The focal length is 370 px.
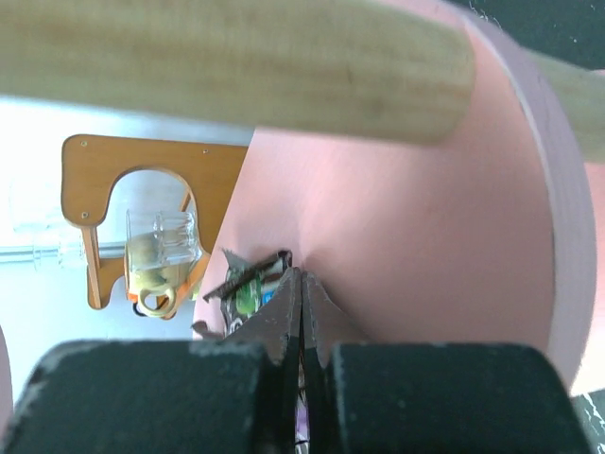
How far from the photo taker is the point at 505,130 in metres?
0.08

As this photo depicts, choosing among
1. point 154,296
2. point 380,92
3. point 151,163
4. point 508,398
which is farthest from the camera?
point 154,296

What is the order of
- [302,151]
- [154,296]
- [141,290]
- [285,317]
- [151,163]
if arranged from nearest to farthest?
[285,317], [302,151], [151,163], [141,290], [154,296]

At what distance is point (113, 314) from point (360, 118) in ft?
2.87

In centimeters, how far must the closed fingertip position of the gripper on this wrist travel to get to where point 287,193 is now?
4.2

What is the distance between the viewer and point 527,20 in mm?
261

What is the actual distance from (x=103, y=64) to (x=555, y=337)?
9.1 cm

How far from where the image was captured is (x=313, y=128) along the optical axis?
0.07 metres

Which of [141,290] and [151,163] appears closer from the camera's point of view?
[151,163]

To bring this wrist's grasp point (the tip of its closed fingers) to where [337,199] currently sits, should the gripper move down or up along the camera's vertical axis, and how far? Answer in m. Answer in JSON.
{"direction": "up", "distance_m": 0.031}

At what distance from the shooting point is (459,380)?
1.27 inches

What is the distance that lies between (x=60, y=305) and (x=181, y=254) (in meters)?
0.46

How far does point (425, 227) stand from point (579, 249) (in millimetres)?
34

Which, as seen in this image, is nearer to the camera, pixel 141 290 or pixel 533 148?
pixel 533 148

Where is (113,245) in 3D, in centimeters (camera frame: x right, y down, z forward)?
(-43.8, 3.3, 83.8)

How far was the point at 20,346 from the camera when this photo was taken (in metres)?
0.72

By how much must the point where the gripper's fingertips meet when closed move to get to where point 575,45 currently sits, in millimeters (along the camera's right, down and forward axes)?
(174, -138, 86)

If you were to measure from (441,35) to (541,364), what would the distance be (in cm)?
6.5

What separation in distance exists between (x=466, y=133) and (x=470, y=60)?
0.02m

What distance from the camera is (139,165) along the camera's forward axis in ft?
1.38

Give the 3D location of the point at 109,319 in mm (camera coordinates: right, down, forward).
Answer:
(-428, 191, 797)

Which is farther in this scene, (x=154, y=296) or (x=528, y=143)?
(x=154, y=296)

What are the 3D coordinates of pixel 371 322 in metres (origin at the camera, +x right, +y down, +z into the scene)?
(0.021, 0.029, 0.117)

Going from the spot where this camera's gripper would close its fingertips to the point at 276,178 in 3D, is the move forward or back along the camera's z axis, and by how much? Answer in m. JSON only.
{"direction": "forward", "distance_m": 0.030}

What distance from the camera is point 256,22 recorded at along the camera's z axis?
2.15 inches

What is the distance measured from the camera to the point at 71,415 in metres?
0.03

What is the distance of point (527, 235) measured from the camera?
0.07 meters
